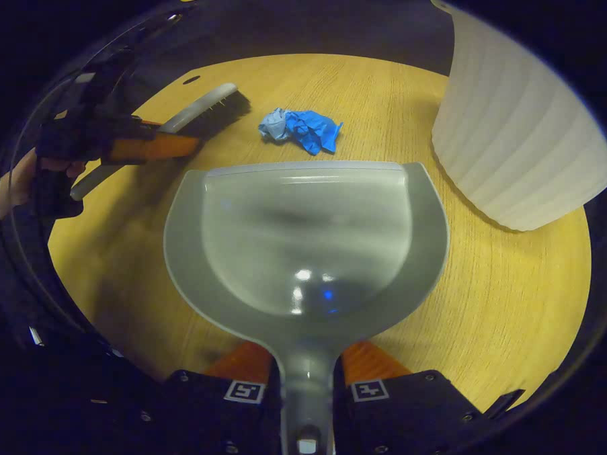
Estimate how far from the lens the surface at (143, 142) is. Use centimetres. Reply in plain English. Along the camera's viewing axis, the surface at (143, 142) is 15.1 centimeters out.
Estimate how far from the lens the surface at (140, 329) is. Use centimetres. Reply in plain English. Along the camera's viewing axis, the surface at (140, 329) is 15.5 centimeters out.
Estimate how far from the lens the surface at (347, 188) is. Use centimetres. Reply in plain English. Along the camera's viewing axis, the surface at (347, 188) is 17.3 centimeters out.
